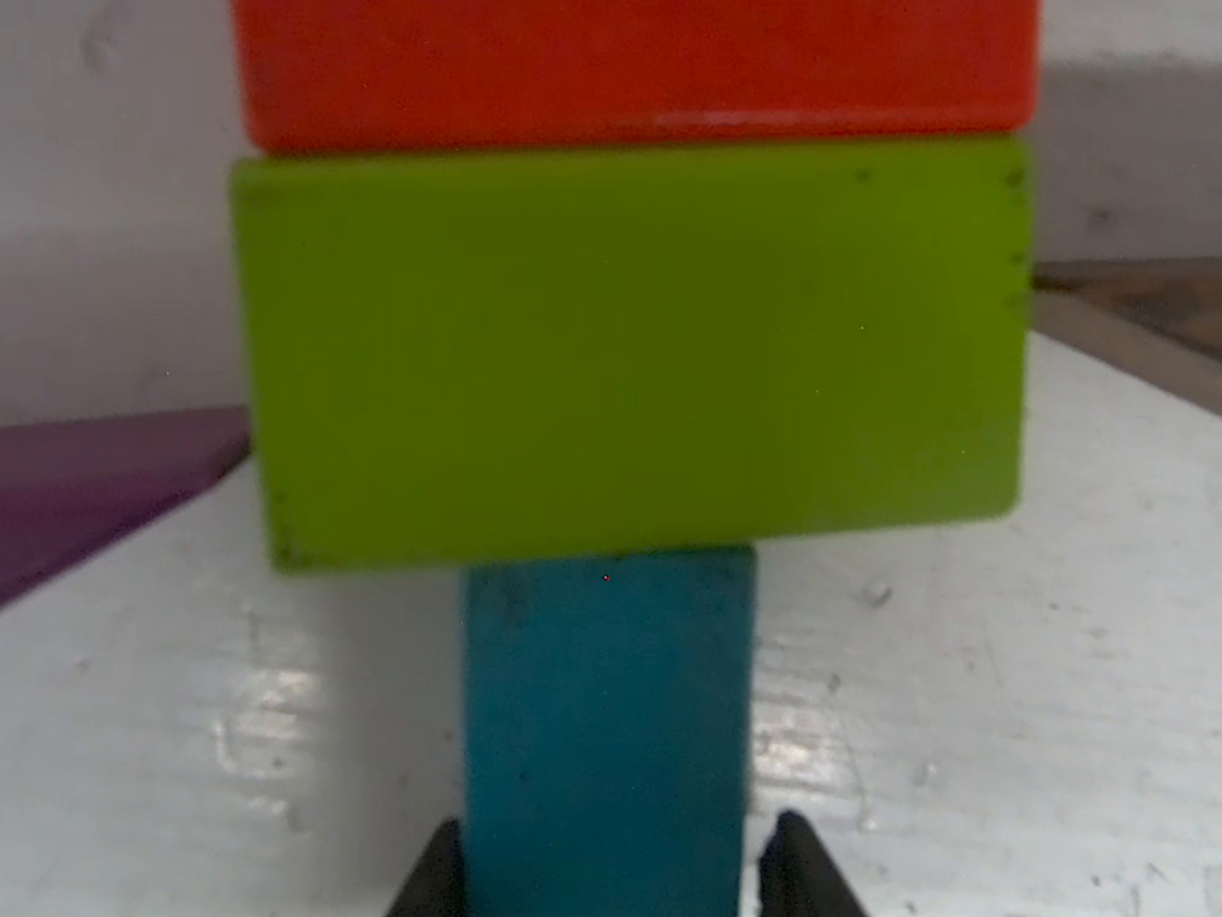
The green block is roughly 2.9 centimetres across.
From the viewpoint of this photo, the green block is 6.2 centimetres away.
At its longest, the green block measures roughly 6.0 centimetres.
